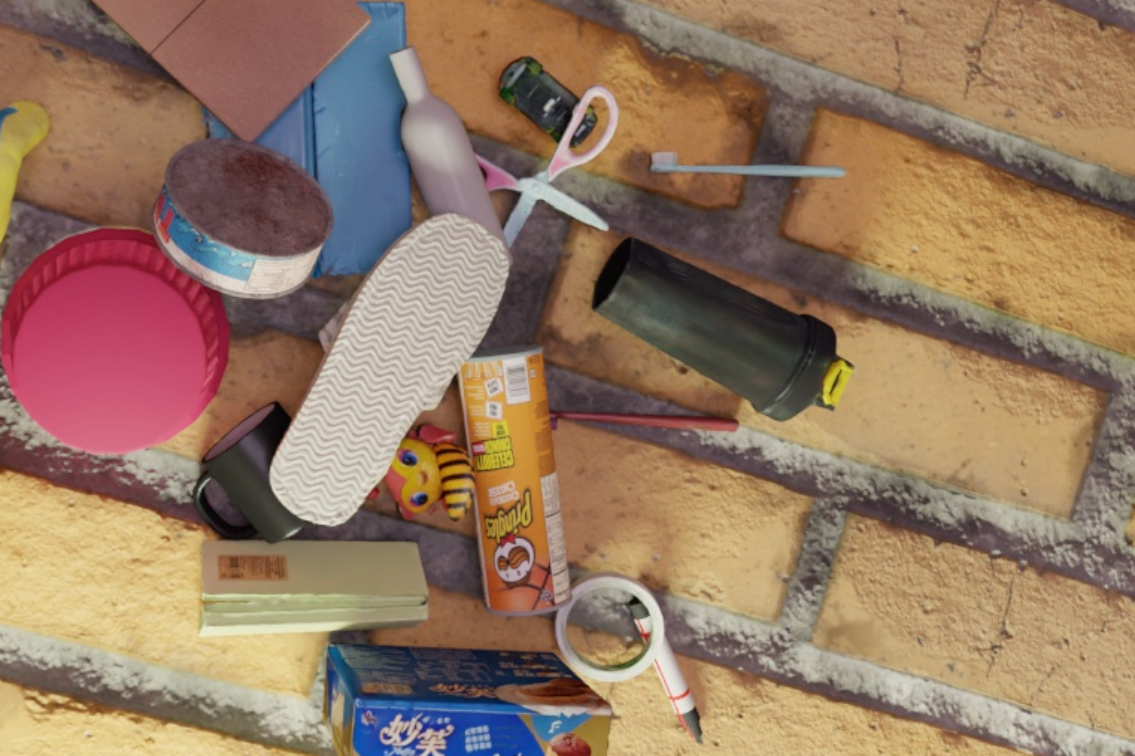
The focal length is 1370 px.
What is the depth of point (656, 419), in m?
1.185
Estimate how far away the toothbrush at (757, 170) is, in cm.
119.9
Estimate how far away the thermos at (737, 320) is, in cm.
116.3
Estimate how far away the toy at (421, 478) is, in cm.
113.6
